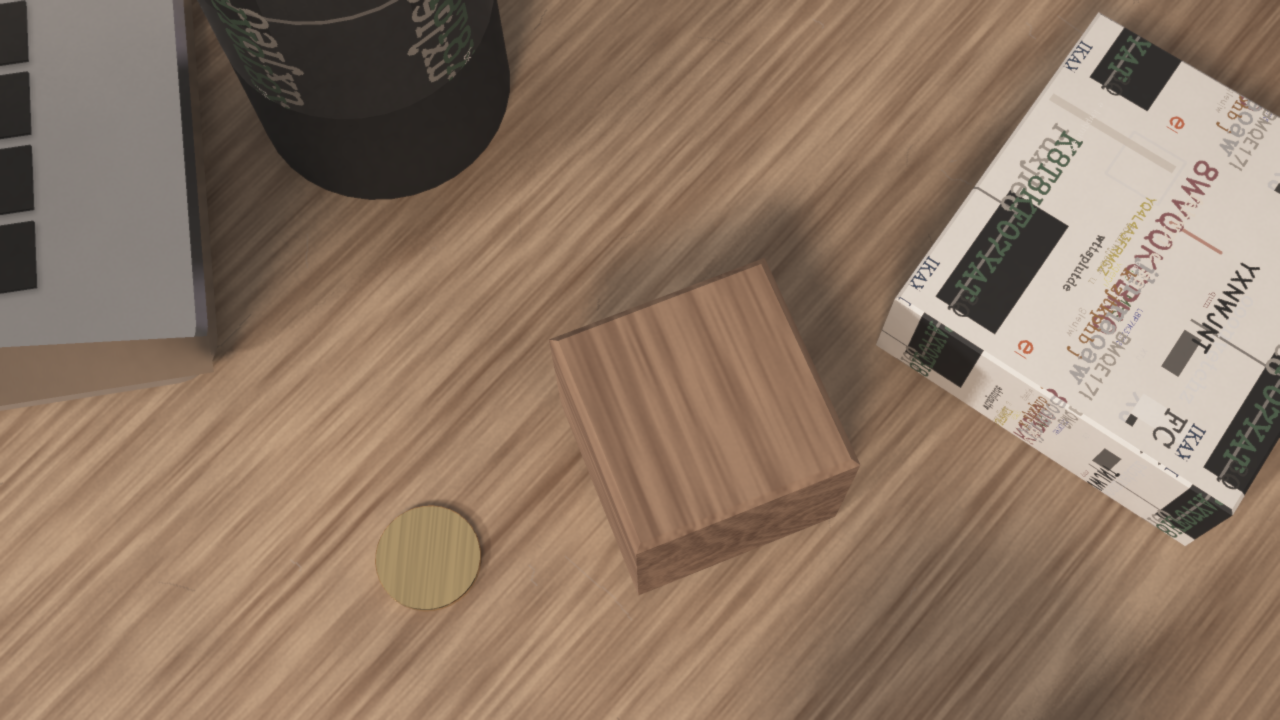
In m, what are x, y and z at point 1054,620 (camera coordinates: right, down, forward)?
(0.087, 0.055, 0.325)

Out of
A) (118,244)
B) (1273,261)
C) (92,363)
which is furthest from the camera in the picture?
(118,244)

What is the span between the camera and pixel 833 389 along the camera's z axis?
1.122 feet

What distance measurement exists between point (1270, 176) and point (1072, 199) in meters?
0.04

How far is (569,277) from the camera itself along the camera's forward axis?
13.83 inches

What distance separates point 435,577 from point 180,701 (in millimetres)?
58

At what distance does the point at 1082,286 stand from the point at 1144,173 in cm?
3.0

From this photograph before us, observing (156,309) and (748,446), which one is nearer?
(748,446)

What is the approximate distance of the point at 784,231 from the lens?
1.163 ft

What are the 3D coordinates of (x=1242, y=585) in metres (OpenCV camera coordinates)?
(0.128, 0.048, 0.327)

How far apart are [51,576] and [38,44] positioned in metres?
0.12

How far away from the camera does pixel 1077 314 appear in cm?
31.5

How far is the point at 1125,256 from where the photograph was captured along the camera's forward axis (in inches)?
12.57

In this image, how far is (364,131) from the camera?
326 mm

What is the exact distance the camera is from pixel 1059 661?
1.057ft

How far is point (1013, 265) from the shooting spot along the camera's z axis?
31.9 centimetres
